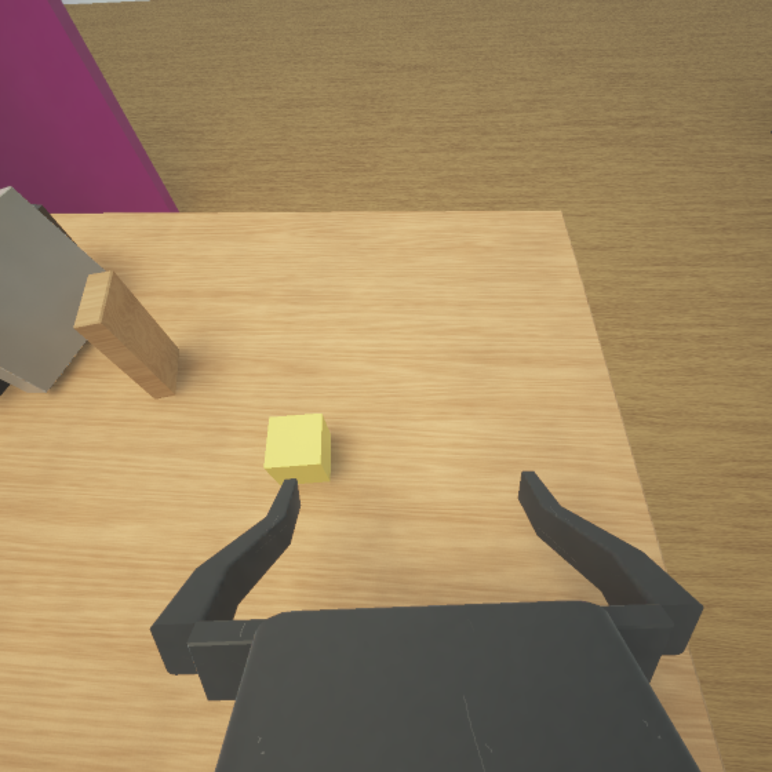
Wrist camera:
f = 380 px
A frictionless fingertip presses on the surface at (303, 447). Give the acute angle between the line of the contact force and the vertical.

0 deg

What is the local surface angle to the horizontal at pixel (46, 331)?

75 deg

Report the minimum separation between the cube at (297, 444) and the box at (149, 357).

8 cm

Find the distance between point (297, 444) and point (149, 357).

10 cm

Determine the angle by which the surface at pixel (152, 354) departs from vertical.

0 deg

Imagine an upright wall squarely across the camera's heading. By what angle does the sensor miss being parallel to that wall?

58 deg

